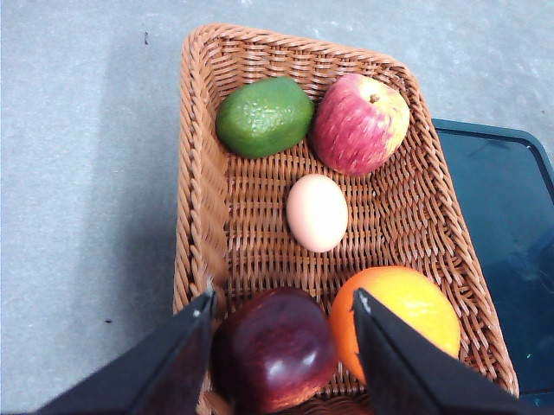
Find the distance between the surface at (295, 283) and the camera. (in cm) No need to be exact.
About 28 centimetres.
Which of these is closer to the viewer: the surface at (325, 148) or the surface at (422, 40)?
The surface at (325, 148) is the nearer one.
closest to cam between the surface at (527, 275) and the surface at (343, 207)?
Looks like the surface at (343, 207).
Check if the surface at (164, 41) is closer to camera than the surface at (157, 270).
nope
